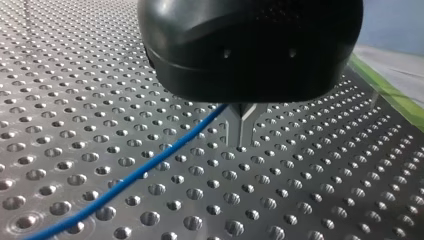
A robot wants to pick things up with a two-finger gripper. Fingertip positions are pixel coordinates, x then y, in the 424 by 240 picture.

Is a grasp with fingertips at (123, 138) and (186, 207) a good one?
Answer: No

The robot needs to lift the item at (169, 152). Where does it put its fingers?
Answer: [[163, 121], [229, 180]]

